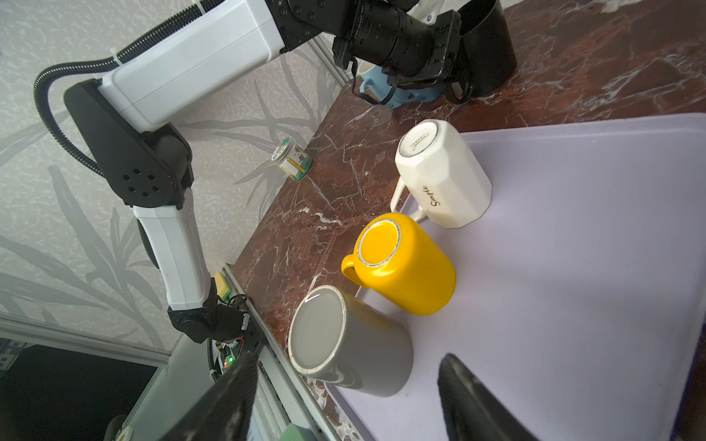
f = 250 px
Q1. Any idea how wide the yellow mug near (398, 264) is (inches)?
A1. Probably around 2.8 in.

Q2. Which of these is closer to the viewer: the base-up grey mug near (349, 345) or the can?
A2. The base-up grey mug is in front.

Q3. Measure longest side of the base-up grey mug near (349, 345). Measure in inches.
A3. around 5.3 in

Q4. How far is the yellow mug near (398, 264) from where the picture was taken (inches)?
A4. Its depth is about 9.0 in.

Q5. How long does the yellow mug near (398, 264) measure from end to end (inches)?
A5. My estimate is 4.6 in.

